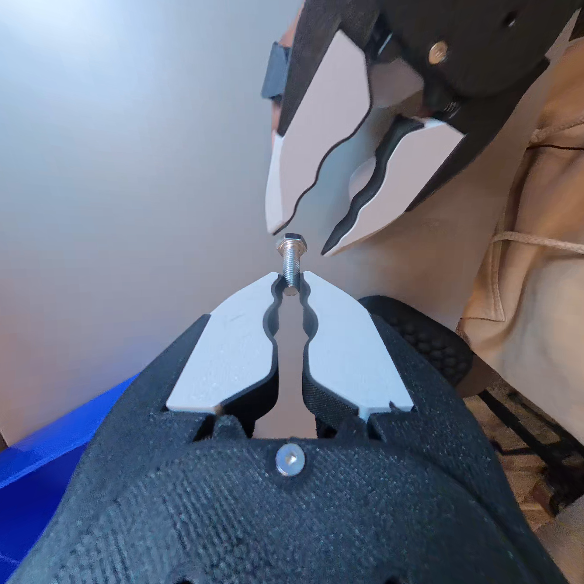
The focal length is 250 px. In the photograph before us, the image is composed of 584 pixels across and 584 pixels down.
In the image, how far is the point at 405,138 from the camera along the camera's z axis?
0.113 metres

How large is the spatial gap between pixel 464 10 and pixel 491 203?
8.08 inches

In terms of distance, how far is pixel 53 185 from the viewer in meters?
0.209

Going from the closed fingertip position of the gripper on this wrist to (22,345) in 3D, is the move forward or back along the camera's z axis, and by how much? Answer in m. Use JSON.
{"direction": "forward", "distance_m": 0.122}

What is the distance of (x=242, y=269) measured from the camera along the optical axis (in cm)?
25.0

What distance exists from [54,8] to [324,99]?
219 mm

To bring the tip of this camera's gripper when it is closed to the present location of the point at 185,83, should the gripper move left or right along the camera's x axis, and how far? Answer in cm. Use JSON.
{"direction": "left", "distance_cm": 8.1}

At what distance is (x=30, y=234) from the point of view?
8.78 inches

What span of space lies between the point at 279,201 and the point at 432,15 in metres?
0.087

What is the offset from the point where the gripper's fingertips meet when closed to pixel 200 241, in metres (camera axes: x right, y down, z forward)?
(-0.088, -0.039, 0.092)

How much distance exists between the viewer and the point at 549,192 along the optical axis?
0.654 feet

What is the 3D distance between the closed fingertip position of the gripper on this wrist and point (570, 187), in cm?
23.1

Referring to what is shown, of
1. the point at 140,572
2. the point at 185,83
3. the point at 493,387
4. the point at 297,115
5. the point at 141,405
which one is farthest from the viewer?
the point at 493,387

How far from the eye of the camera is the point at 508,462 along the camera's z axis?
1640 mm

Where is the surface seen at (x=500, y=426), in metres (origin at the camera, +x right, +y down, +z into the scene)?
(1.302, 0.839, 1.532)

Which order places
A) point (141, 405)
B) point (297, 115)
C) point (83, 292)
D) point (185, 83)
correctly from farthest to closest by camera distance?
1. point (83, 292)
2. point (185, 83)
3. point (297, 115)
4. point (141, 405)

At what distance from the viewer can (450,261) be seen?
25.9cm

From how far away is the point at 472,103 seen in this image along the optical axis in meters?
0.105

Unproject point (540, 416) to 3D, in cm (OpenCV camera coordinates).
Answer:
(145.5, 73.2, 143.6)

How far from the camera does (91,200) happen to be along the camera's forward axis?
0.707 ft

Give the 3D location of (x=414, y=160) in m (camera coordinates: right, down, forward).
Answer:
(0.060, -0.064, 0.120)

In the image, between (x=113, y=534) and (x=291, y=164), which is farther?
(x=291, y=164)

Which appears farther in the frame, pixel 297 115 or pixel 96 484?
pixel 297 115

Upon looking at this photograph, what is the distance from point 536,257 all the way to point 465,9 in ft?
0.732

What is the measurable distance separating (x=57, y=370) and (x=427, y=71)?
41.3cm

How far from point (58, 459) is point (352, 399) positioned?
478 millimetres

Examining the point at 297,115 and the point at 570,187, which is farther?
the point at 570,187
